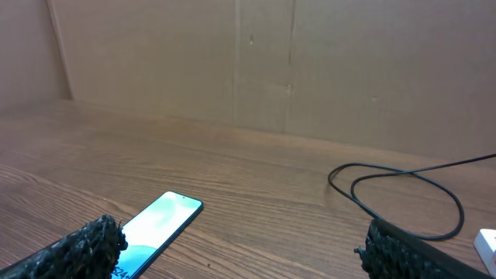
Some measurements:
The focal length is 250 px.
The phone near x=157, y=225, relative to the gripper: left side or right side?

left

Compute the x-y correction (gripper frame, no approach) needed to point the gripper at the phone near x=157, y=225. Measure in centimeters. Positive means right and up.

(-12.4, -18.2)

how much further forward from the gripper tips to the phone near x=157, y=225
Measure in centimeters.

19.3

